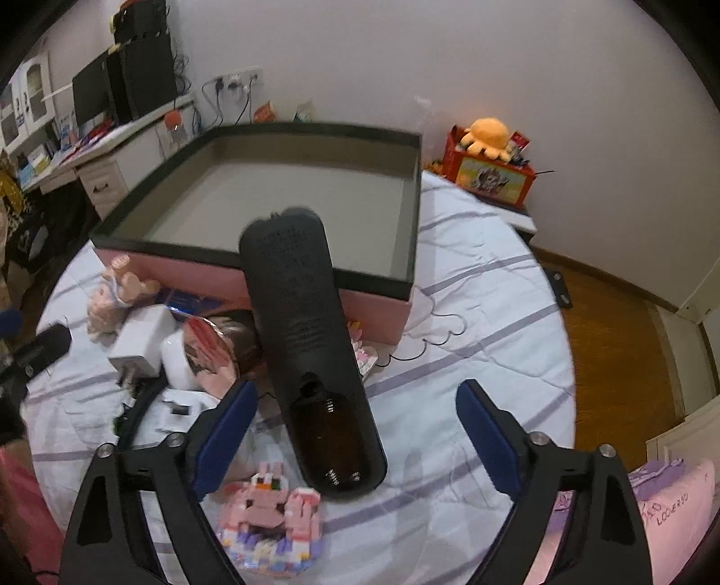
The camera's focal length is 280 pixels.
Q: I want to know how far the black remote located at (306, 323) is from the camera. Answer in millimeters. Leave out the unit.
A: 125
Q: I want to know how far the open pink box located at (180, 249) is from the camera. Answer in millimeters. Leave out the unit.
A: 151
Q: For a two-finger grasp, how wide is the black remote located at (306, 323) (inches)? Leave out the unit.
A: 1.7
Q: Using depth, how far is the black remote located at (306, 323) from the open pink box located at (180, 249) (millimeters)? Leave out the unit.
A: 104
